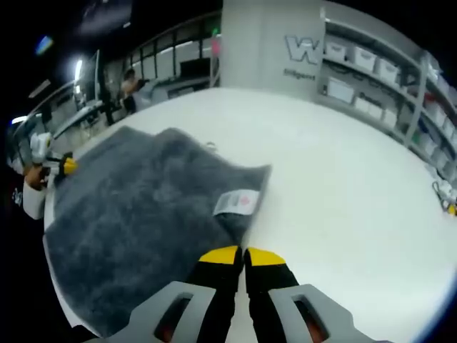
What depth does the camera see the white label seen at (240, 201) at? 5.3 in from the camera.
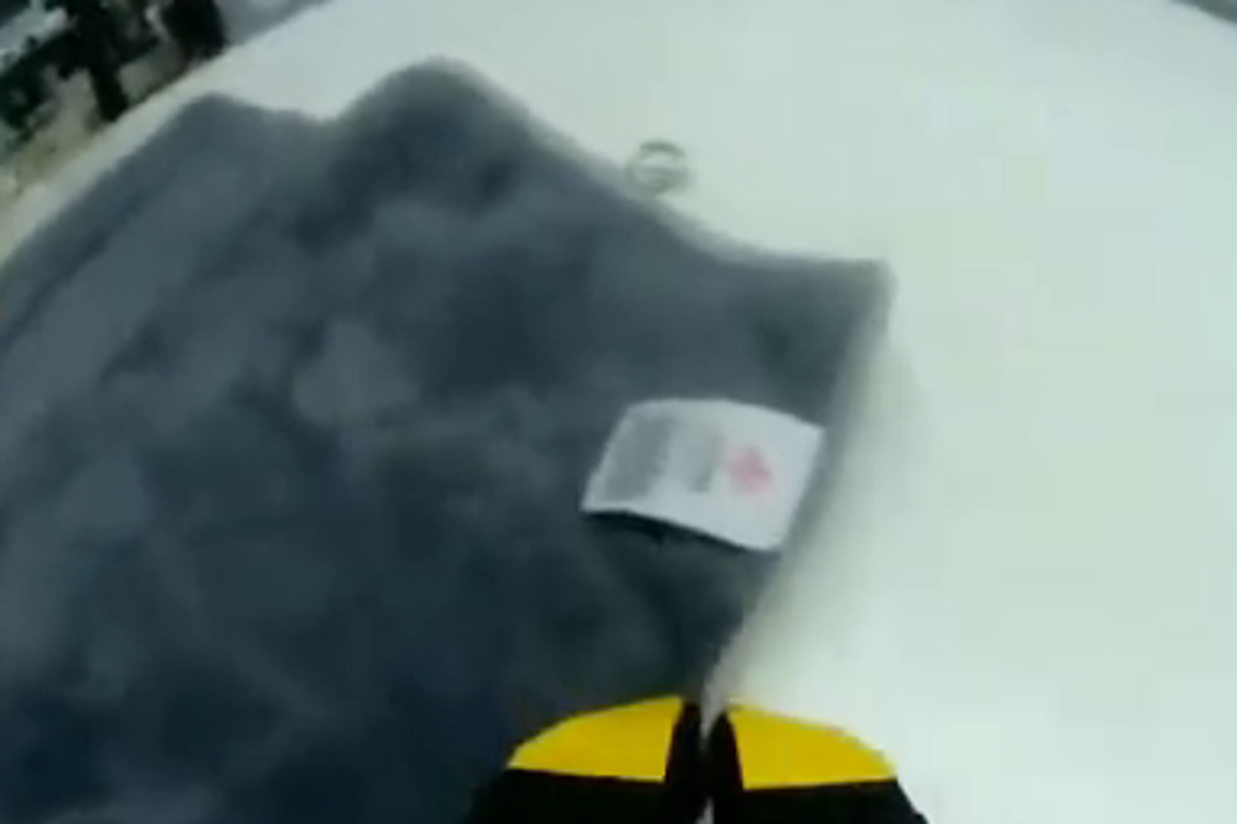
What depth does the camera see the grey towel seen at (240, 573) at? 5.3 in from the camera.
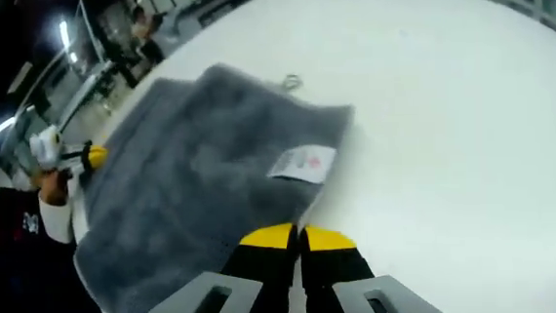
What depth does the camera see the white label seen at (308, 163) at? 5.7 in from the camera.
